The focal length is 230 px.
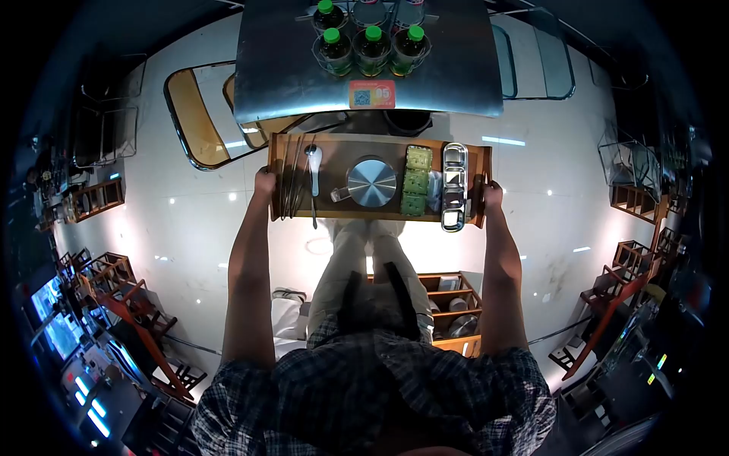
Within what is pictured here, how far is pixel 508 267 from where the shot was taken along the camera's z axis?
384 millimetres

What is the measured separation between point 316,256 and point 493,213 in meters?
1.201

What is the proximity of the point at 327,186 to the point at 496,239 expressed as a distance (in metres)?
0.473

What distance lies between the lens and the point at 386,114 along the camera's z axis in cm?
99.6

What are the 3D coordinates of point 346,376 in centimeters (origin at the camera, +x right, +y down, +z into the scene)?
(-1.9, 17.0, 21.0)

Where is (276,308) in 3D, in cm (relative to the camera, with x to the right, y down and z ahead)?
(-56.0, 57.4, 134.8)

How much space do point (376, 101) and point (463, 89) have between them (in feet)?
0.849

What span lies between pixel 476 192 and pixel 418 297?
37.3 centimetres

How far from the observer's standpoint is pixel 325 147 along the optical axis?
63.1cm

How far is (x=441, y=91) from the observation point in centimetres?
55.0

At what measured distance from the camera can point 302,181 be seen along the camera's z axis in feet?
2.174

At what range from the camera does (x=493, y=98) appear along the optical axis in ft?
1.806

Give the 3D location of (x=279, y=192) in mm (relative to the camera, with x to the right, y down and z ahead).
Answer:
(-245, -79, 642)

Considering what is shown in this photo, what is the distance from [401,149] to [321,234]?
2.986 feet

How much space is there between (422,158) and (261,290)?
536 millimetres

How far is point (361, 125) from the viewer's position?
1.243m

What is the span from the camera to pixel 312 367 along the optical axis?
0.706 feet

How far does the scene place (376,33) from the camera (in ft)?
1.091
